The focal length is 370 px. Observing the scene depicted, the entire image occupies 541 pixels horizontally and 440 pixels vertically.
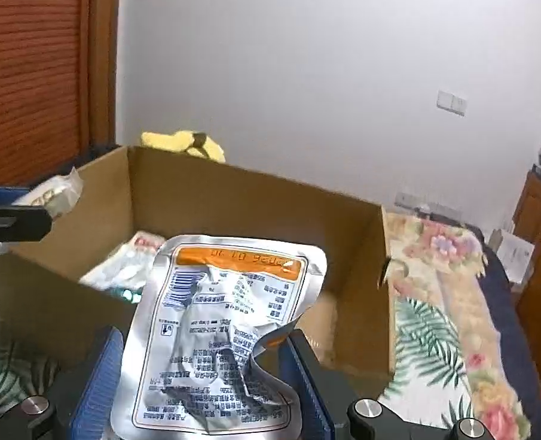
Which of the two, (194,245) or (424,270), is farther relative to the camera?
(424,270)

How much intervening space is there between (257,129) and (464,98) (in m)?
1.206

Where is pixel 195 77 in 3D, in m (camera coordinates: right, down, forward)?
(-0.408, -0.835, 2.005)

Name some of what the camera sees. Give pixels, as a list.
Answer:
- orange band [238,260]

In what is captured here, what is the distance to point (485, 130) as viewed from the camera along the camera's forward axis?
1.769 metres

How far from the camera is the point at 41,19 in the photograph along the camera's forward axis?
0.806m

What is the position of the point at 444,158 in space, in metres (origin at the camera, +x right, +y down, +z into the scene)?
(0.996, -0.351, 1.904)

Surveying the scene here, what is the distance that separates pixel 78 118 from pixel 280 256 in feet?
4.069

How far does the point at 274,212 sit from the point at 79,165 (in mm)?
943

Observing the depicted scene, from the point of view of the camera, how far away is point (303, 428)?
8.8cm

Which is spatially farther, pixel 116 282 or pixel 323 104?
pixel 323 104

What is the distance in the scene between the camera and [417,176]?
1.992m

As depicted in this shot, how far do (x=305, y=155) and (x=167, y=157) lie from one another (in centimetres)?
172.9

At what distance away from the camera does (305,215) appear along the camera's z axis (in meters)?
0.407

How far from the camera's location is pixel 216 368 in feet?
0.344

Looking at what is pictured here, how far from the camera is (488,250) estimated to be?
123.2cm

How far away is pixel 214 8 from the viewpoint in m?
1.798

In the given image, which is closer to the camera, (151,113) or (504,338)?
(504,338)
